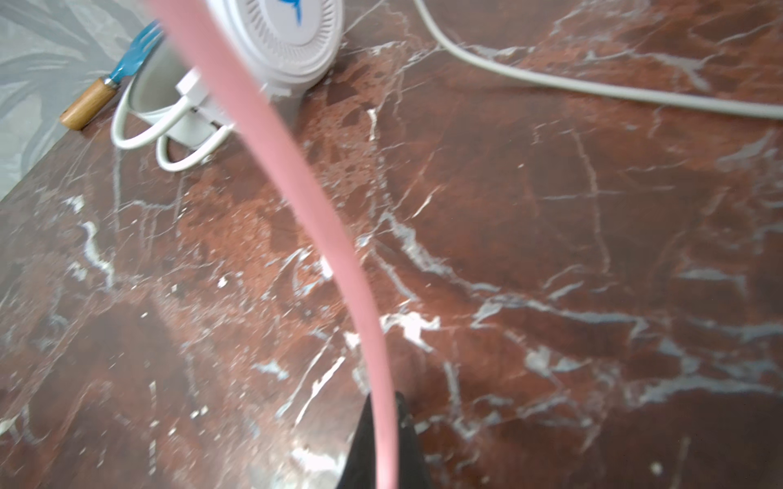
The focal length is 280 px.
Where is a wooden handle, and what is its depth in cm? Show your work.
Position in the image: (99, 94)
Endpoints: (66, 126), (108, 85)
Span in pixels = √((108 - 66)² + (126 - 85)²) = 59 px
Real span ≈ 7.9 cm
Depth = focal length × real span / span in pixels = 280 × 7.9 / 59 = 37.5 cm
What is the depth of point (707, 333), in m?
0.085
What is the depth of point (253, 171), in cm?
20.4
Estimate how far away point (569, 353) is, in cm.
9.5
